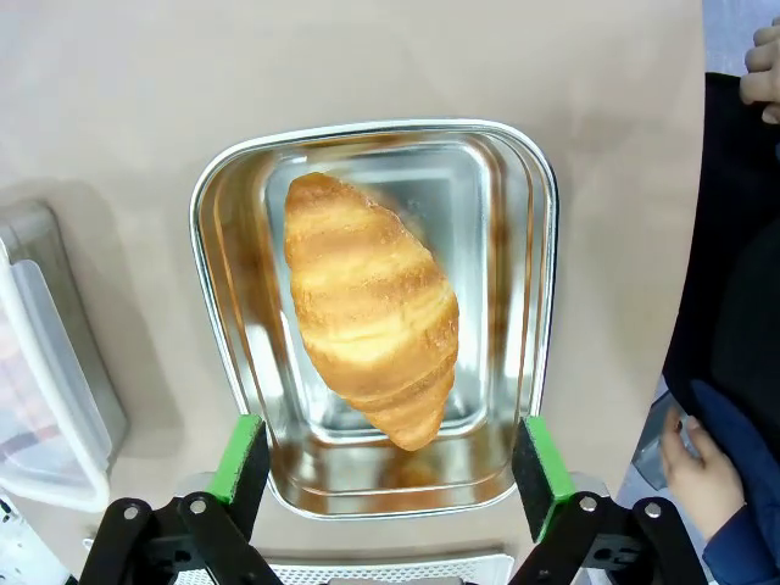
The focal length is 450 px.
The breadth of the open steel airtight container is about 13 cm.
In reality, the bread is 7 cm wide.
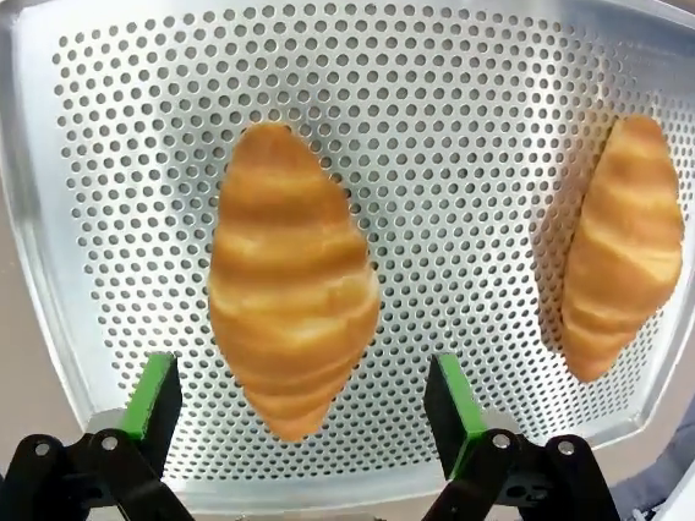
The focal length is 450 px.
The breadth of the croissant is about 6 cm.
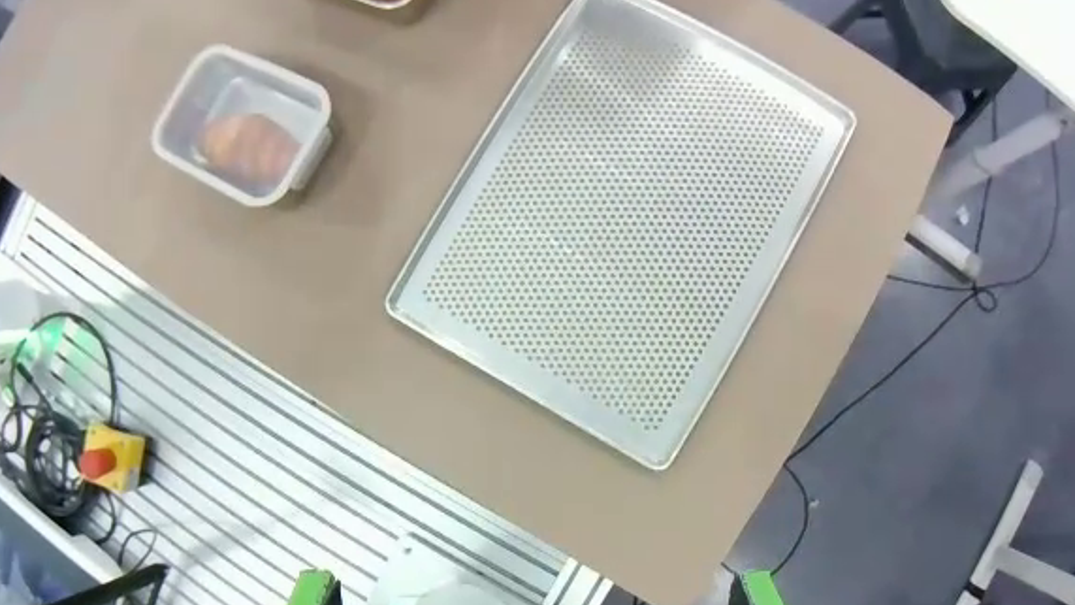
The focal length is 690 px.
The breadth of the perforated metal tray is about 31 cm.
